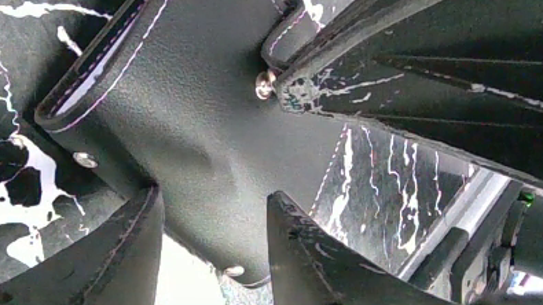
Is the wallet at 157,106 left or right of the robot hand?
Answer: Left
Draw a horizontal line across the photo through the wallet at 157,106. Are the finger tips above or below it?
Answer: Below
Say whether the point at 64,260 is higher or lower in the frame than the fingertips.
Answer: Lower
